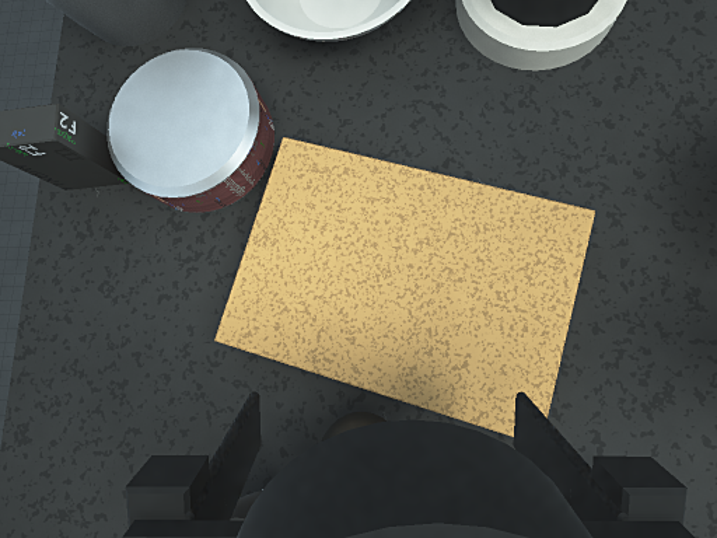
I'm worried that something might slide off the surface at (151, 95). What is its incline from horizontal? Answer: 0 degrees
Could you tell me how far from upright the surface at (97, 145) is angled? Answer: 0 degrees
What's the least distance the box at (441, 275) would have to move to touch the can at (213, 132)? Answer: 1.1 cm
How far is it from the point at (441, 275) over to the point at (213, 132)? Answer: 13.6 cm
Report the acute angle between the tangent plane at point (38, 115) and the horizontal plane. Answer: 0 degrees
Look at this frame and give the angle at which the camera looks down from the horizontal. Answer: 78 degrees
